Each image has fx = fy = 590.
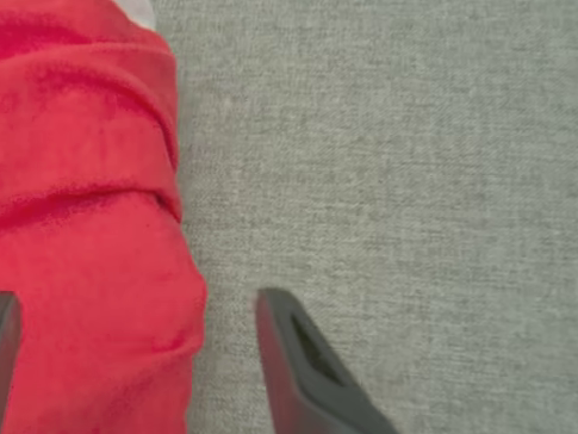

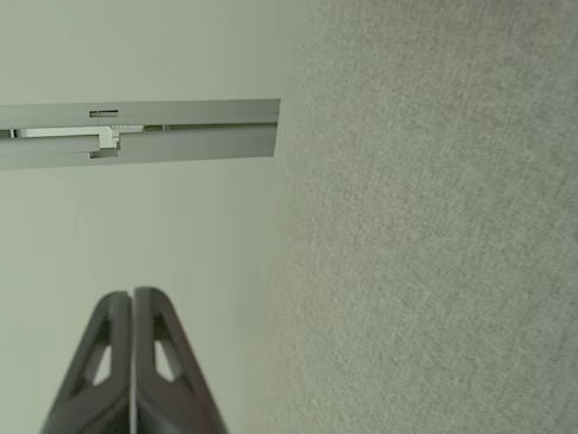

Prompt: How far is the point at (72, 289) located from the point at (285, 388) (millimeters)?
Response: 498

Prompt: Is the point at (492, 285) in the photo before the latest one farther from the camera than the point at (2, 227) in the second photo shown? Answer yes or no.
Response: No.

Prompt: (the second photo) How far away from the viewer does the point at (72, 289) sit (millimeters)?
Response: 796

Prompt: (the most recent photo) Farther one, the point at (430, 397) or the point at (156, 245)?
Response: point at (156, 245)

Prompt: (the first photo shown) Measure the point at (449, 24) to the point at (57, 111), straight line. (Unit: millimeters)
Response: 120

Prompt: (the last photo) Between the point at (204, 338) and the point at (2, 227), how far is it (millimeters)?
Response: 348

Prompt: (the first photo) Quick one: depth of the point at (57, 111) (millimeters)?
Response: 127

